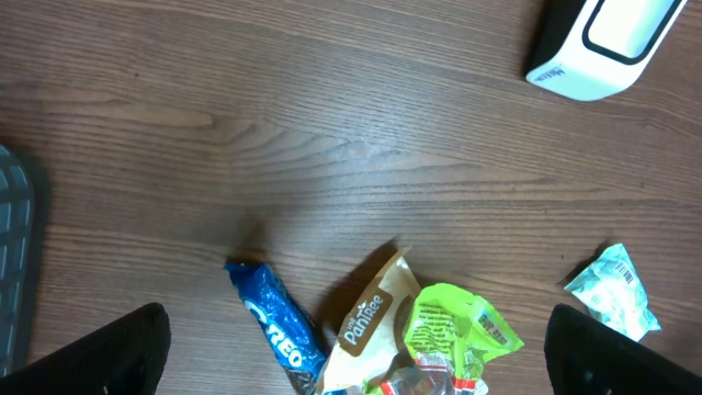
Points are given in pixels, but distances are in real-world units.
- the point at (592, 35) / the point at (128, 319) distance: 39.9 cm
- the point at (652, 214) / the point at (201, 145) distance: 52.6 cm
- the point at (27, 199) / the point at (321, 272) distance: 25.6 cm
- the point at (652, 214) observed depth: 43.4 cm
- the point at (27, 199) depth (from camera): 28.0 cm
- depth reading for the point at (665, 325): 45.8 cm
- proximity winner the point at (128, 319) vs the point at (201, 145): the point at (128, 319)
